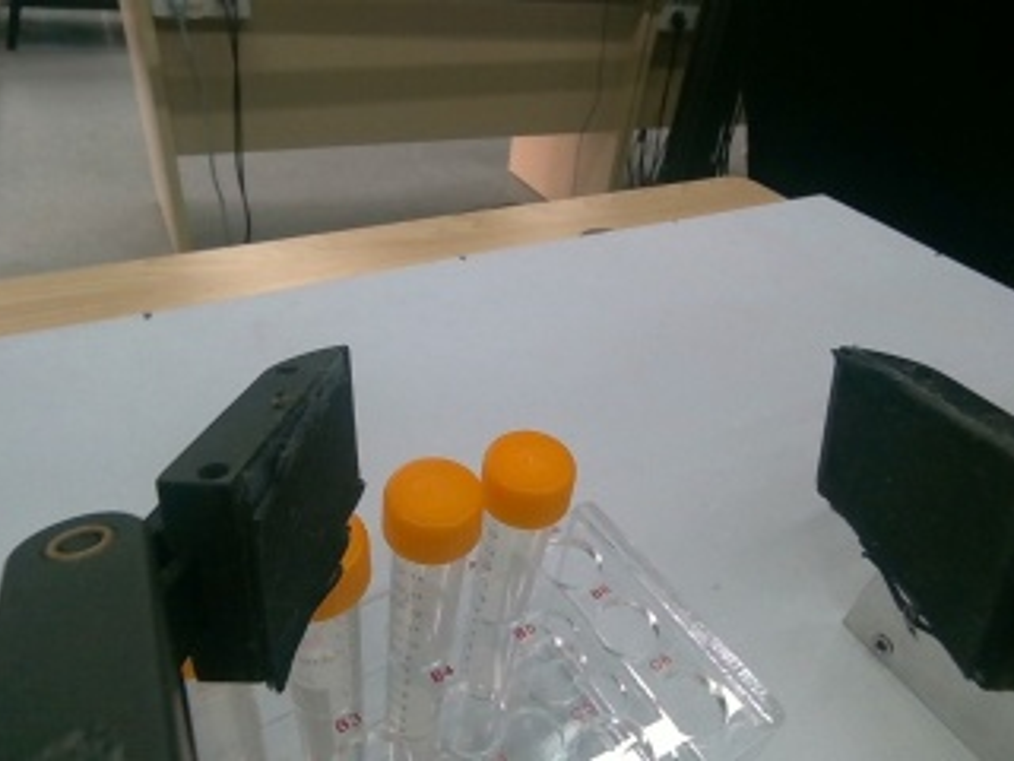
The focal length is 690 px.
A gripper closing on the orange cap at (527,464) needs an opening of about 20 mm.
